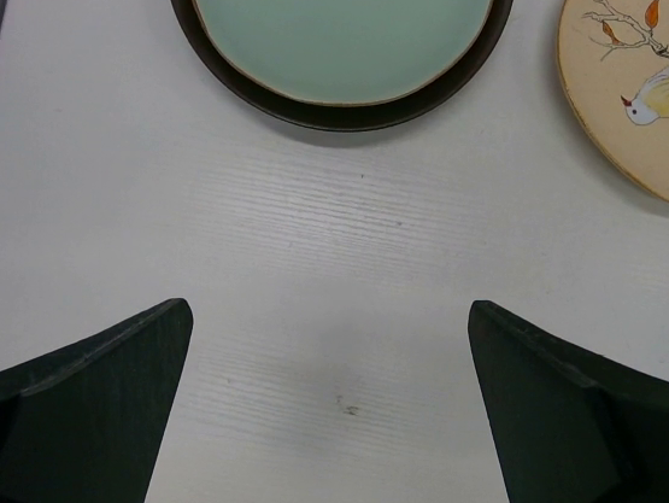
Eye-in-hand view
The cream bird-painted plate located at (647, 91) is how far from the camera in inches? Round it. Around 12 inches.
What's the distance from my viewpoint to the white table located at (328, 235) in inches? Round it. Around 13 inches.
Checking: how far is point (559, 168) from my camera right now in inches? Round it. Around 13 inches.
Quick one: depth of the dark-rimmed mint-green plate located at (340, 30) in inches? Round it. Around 12 inches.
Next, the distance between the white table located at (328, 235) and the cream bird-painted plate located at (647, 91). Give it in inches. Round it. Around 9 inches.
